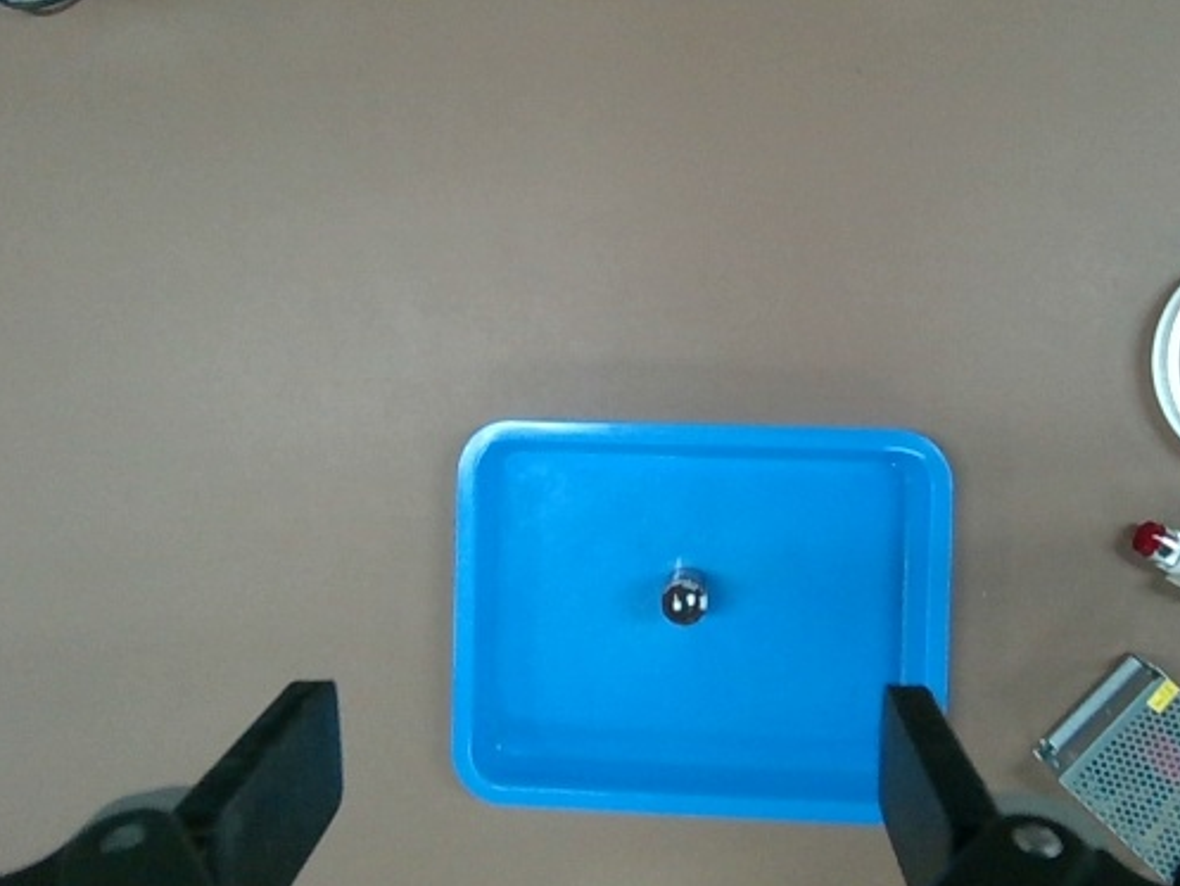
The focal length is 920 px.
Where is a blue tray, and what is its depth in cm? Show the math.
Position in the image: (594, 704)
Opposite edges: (457, 614), (948, 628)
Size in the image = √((948 − 457)² + (628 − 614)²) = 491 px
Physical size ≈ 33.3 cm
Distance from the camera = focal length × physical size / size in the image = 920 × 33.3 / 491 = 62.4 cm
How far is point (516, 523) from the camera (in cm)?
65.4
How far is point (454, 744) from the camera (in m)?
0.631
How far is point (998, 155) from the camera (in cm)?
64.3
